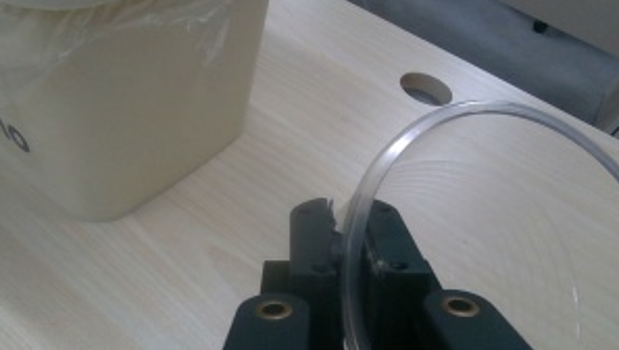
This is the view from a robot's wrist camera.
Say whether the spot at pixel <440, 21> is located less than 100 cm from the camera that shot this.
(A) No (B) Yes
A
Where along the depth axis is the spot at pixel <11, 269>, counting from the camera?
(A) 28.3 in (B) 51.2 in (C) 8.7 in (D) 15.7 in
C
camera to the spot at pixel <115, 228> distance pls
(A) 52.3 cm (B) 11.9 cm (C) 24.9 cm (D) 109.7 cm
C
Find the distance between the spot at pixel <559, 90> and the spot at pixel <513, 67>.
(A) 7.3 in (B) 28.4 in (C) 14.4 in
A
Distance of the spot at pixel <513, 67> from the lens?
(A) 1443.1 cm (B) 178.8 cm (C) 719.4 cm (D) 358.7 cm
B
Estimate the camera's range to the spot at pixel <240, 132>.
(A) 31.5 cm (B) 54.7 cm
A
